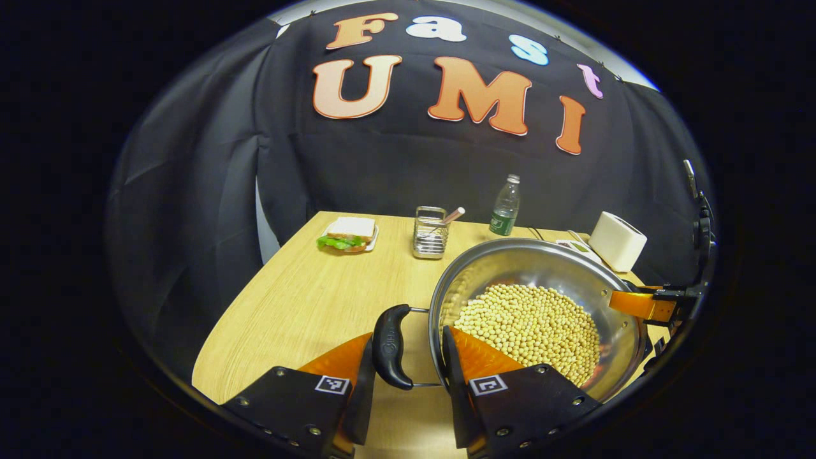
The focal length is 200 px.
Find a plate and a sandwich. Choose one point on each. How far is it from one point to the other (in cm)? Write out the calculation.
Plate: at (370, 247), depth ≈ 48.1 cm
Sandwich: at (349, 233), depth ≈ 45.0 cm
Difference across the image ≈ 5.7 cm
Depth difference = 48.1 - 45.0 = 3.1 cm
Straight-line distance = sqrt(difference across the image^2 + depth difference^2) = sqrt(5.7^2 + 3.1^2) = 6.5 cm
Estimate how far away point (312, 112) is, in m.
0.577
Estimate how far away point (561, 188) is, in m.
0.658
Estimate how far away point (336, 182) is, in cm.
74.6
